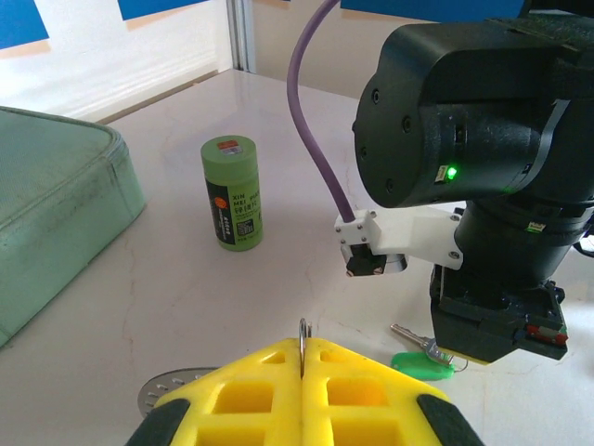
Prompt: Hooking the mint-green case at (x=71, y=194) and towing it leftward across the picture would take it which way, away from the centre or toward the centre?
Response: away from the centre

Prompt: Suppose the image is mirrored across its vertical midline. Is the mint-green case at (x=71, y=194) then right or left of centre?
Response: right

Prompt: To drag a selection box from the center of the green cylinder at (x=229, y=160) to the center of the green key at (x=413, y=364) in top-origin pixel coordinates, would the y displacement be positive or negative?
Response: positive

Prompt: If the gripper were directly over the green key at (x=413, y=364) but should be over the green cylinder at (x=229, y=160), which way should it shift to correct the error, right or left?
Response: left

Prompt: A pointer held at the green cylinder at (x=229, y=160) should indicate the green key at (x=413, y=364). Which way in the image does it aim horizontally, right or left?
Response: right

